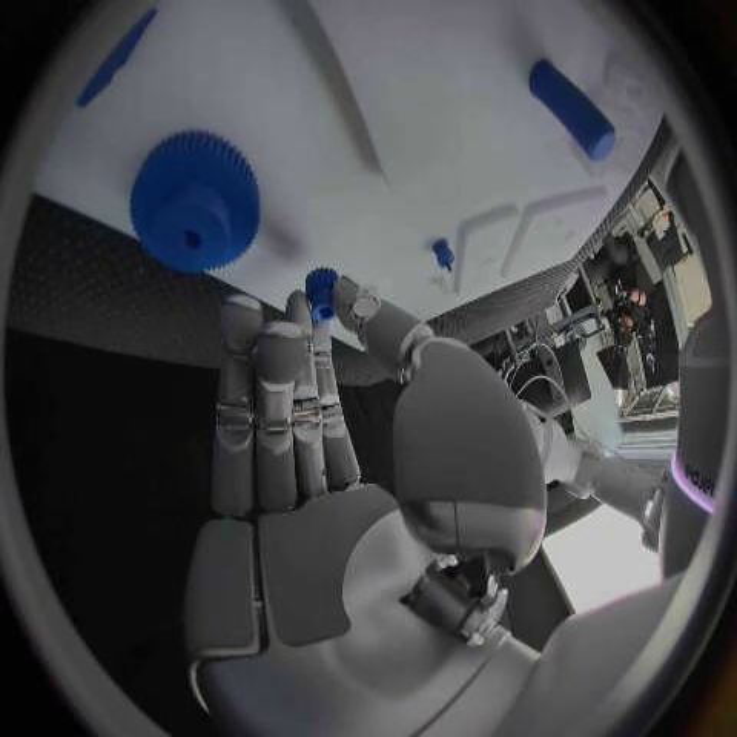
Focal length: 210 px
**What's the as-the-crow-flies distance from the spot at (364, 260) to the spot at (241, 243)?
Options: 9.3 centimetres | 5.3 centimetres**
9.3 centimetres

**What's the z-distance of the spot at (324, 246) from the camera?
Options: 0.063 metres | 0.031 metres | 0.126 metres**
0.126 metres

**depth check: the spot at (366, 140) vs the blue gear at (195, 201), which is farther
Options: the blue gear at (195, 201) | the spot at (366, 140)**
the spot at (366, 140)

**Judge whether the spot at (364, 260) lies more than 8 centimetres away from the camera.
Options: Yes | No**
Yes

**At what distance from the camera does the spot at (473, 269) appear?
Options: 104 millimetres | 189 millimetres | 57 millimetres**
189 millimetres

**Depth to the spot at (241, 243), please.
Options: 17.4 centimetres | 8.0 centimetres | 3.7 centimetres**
8.0 centimetres

